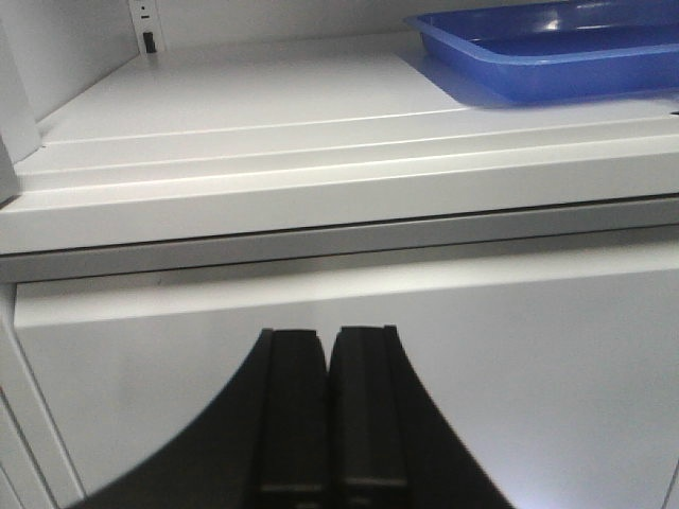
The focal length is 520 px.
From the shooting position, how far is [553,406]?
0.344 metres

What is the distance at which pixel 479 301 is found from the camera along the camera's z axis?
1.000 ft

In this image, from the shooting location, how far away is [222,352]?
0.315 meters

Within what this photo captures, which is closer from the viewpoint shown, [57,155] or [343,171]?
[343,171]

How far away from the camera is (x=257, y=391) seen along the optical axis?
0.089m

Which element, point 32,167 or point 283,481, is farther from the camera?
point 32,167

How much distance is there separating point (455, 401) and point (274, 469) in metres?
0.291

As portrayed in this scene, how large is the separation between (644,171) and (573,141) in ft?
0.125

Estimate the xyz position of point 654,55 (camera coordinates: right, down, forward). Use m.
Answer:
(0.189, -0.102, 0.308)

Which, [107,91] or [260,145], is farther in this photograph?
[107,91]

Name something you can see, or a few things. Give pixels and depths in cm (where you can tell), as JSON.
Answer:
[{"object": "shelf", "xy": [264, 147], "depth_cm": 30.5}, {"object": "tray", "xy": [552, 48]}]

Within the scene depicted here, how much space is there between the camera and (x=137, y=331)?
30.7 cm

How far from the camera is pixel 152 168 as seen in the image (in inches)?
11.33

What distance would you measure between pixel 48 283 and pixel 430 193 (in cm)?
22.0

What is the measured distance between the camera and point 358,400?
88mm

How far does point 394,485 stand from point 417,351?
0.835 ft

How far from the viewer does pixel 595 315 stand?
312 millimetres

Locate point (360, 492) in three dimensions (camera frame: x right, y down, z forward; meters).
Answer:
(0.004, 0.035, 0.071)
